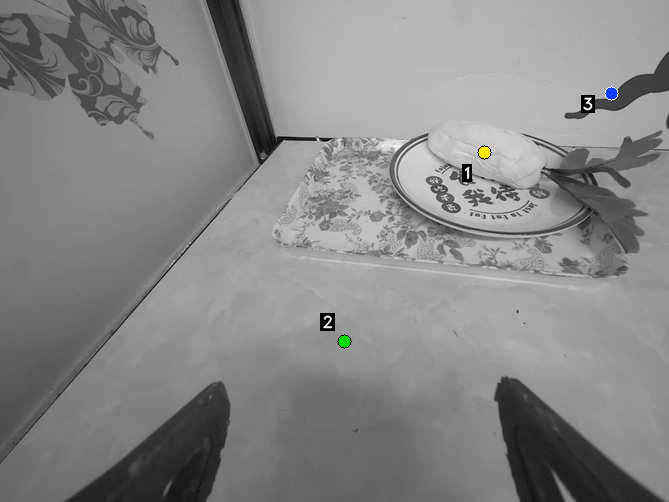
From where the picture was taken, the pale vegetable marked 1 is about 27.1 cm away.
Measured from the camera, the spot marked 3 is 31.9 cm away.
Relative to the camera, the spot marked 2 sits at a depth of 19.9 cm.
